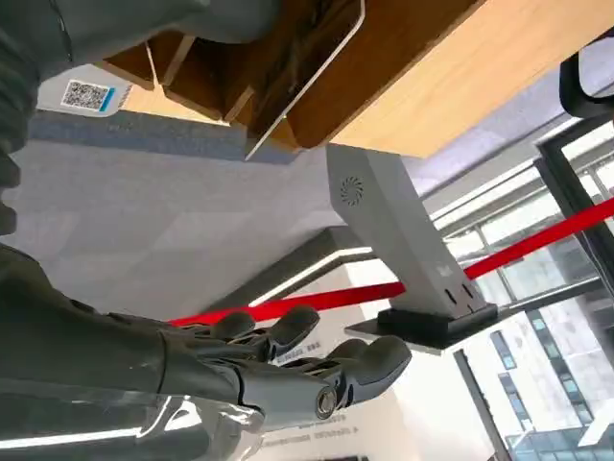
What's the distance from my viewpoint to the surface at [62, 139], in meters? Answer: The distance between the lens and the surface at [62, 139] is 1.442 m.
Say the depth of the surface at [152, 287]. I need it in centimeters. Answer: The range from the camera to the surface at [152, 287] is 341.8 cm.
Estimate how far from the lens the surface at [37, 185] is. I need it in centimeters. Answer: The distance between the lens and the surface at [37, 185] is 163.0 cm.
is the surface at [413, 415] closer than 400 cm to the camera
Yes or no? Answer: Yes.
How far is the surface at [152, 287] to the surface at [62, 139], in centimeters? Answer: The real-world distance between the surface at [152, 287] and the surface at [62, 139] is approximately 217.3 cm.
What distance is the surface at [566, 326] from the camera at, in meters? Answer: The camera sees the surface at [566, 326] at a depth of 3.547 m.
